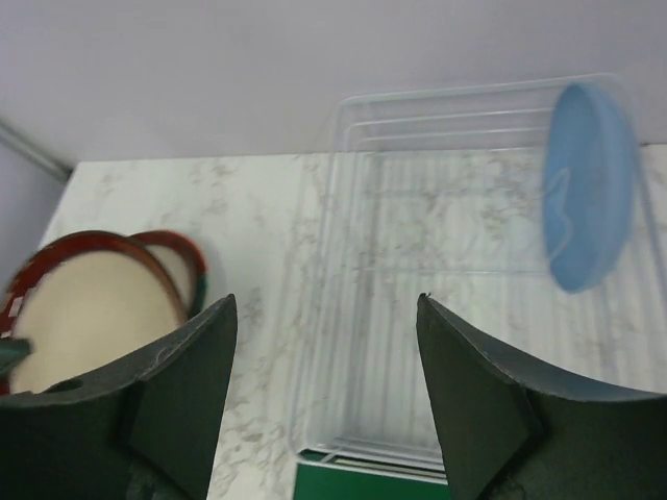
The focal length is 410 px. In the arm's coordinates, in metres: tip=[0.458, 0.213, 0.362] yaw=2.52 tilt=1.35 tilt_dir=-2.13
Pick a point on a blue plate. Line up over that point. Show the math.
Blue plate: pixel (591, 166)
Going straight down, the gripper lands at: (415, 409)
Gap right in the image: about 0.181 m
Gap up in the image: about 0.171 m
Image right, in the arm's axes = (cos(yaw), sin(yaw)) = (cos(2.52), sin(2.52)) = (-0.813, 0.582)
Image up, in the arm's axes = (-sin(yaw), cos(yaw)) = (-0.582, -0.813)
Move = gap right * image right + gap up * image up = 0.181 * (-0.813, 0.582) + 0.171 * (-0.582, -0.813) = (-0.247, -0.034) m
New position = tip + move = (0.458, 0.213) + (-0.247, -0.034) = (0.211, 0.179) m
Length of the move = sqrt((-0.247)^2 + (-0.034)^2) = 0.249 m
Already lined up (within 0.02 m)? 0.249 >= 0.02, so no
